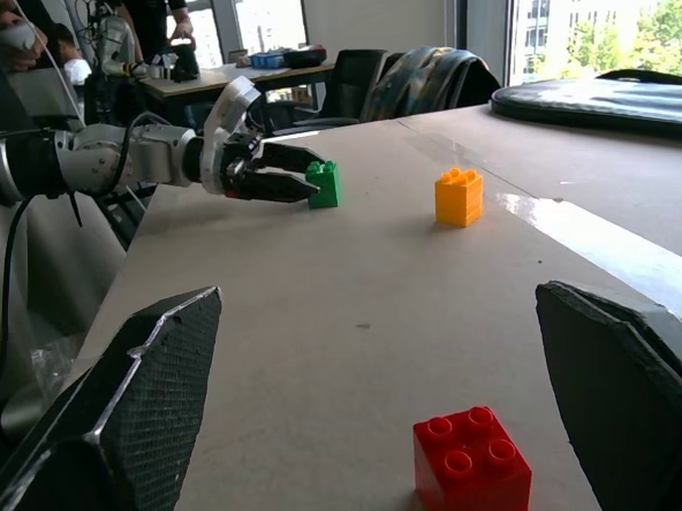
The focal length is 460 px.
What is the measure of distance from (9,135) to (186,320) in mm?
453

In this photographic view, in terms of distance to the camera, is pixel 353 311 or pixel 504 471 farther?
pixel 353 311

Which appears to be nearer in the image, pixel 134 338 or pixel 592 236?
pixel 134 338

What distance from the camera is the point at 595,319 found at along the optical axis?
0.254 ft

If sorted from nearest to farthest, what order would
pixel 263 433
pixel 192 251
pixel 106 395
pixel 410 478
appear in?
pixel 106 395
pixel 410 478
pixel 263 433
pixel 192 251

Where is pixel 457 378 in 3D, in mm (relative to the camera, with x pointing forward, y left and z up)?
(234, -61, -64)

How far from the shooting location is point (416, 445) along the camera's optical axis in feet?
0.55

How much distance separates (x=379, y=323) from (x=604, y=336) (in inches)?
8.25

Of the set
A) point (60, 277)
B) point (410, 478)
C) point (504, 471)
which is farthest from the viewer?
point (60, 277)

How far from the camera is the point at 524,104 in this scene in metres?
0.68

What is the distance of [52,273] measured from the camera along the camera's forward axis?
694 millimetres

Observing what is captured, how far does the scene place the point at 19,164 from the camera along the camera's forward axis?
412 millimetres

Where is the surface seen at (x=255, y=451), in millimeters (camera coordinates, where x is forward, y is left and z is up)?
(208, 39, -91)

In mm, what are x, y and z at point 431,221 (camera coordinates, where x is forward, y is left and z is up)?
(400, -80, 30)

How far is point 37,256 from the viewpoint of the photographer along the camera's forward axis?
67.1cm

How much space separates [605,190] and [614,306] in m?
0.40

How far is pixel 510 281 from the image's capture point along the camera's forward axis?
1.001 ft

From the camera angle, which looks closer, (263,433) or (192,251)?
(263,433)

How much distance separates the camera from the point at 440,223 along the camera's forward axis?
0.39 metres

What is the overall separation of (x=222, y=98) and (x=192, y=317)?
0.38m

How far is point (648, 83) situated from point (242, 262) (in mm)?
692

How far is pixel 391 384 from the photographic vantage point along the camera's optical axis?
0.773 feet

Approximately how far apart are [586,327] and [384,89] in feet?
3.66
